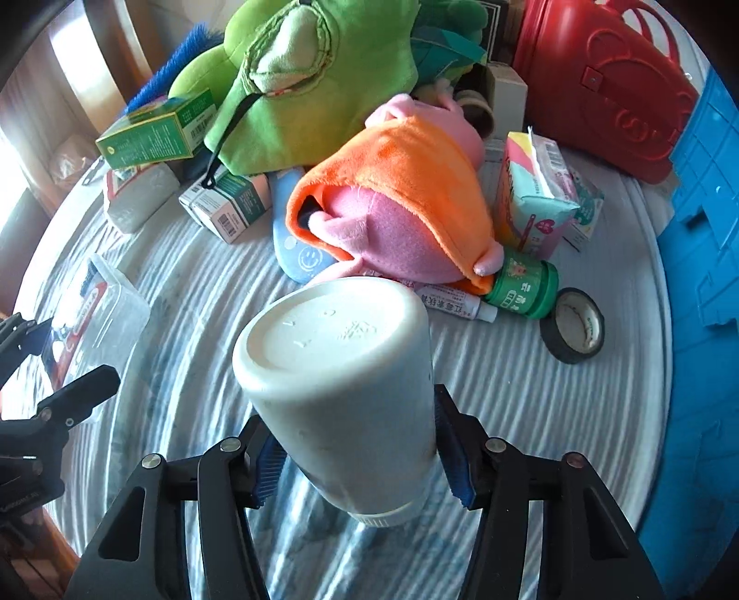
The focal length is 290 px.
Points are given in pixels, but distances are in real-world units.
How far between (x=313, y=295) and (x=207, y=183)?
0.184 metres

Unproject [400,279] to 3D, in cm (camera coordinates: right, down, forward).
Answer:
(2.1, -2.1, 16.4)

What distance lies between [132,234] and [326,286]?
301 mm

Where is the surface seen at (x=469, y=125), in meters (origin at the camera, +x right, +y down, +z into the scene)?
(0.087, -0.158, 0.187)

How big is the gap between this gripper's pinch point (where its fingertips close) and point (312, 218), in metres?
0.095

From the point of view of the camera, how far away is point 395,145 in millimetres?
123

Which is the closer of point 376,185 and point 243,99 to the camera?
point 376,185

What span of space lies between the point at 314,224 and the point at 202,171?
0.212 meters

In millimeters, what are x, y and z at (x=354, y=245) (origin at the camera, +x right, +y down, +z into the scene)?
(-5, -36, 141)

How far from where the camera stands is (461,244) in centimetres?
13.6

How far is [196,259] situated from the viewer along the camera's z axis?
0.213 m

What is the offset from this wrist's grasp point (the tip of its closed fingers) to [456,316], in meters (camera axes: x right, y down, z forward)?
(0.061, -0.036, 0.056)

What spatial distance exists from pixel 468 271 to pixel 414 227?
1.62 inches

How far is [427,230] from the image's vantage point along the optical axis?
132 mm

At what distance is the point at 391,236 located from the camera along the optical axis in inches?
5.36

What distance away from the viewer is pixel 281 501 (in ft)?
0.472

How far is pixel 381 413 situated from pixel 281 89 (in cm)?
22.3

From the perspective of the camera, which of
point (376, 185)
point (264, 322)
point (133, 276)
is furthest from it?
point (133, 276)

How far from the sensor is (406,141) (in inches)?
4.99

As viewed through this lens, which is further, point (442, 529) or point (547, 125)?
point (547, 125)

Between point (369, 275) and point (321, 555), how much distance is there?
178 mm

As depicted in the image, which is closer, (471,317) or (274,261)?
(471,317)

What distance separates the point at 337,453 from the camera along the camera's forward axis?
7.0cm

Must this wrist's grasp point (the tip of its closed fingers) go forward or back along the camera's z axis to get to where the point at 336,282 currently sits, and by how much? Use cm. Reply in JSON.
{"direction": "back", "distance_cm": 3.7}

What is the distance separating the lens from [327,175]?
0.417ft

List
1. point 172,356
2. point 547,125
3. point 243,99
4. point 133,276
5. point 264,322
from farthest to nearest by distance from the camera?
point 547,125 > point 133,276 > point 172,356 > point 243,99 > point 264,322

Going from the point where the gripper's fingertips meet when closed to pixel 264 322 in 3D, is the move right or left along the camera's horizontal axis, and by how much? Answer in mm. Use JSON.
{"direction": "left", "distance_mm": 32}
